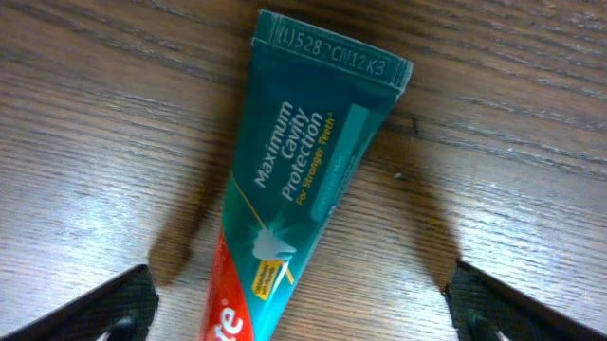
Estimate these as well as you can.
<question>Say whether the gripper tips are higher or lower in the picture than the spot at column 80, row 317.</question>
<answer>higher</answer>
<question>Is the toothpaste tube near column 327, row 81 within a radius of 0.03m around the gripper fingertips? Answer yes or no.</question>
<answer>no</answer>
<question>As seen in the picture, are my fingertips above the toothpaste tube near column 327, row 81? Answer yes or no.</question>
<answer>no</answer>
